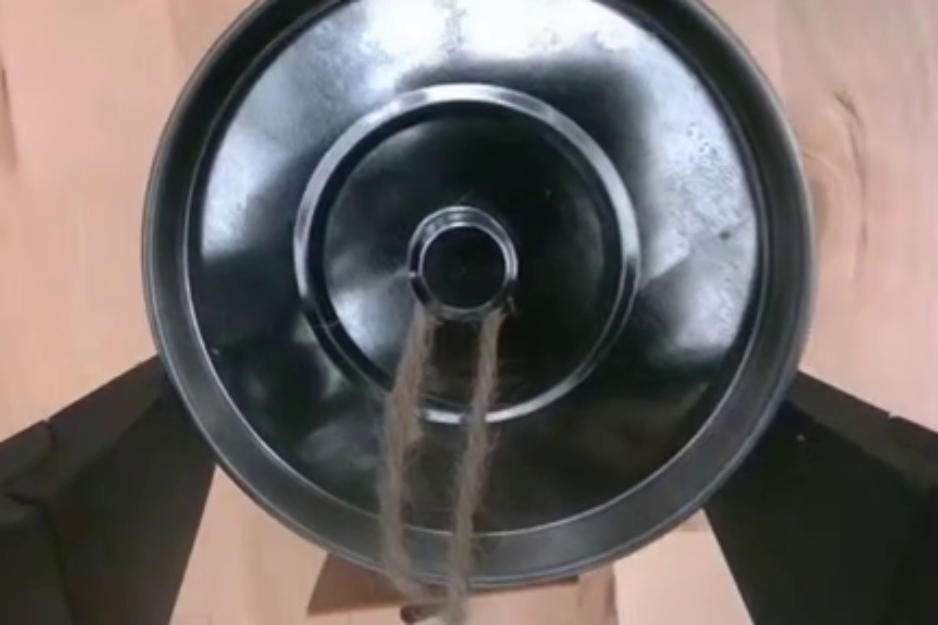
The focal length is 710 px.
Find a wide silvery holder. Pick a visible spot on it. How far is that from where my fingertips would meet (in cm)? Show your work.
Where the fingertips would meet: at (448, 359), depth ≈ 10.9 cm
Wide silvery holder: at (479, 136), depth ≈ 8.2 cm
Forward = object depth - fingertip depth = 8.2 - 10.9 = -2.7 cm
Right of the fingertips ≈ 0.1 cm
Down from the fingertips ≈ -3.0 cm
Straight-line distance = sqrt(forward^2 + right^2 + down^2) = sqrt((-2.7)^2 + 0.1^2 + (-3.0)^2) = 4.0 cm
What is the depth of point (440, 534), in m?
0.08
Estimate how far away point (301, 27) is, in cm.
8.2
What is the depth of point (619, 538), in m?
0.08
